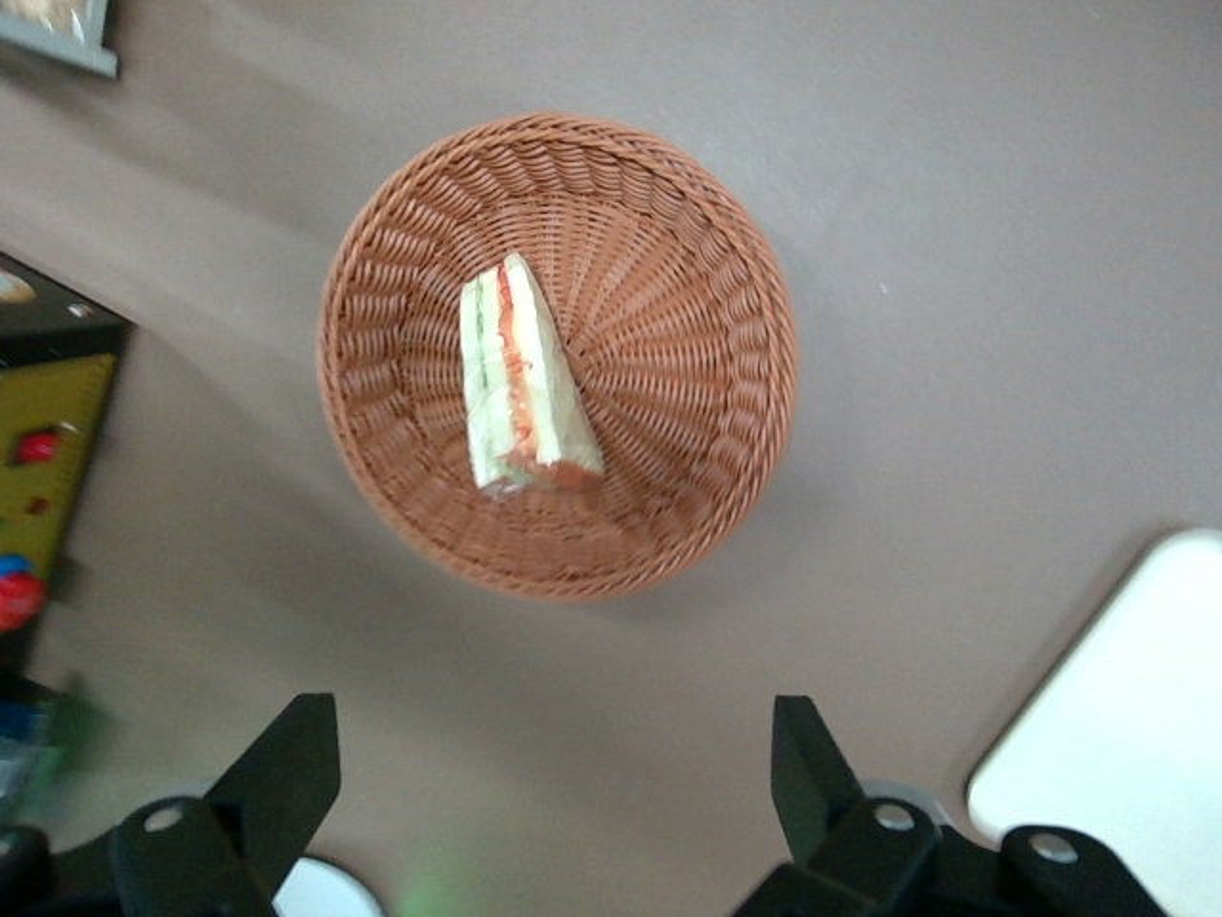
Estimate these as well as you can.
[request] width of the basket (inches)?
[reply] about 11.4 in
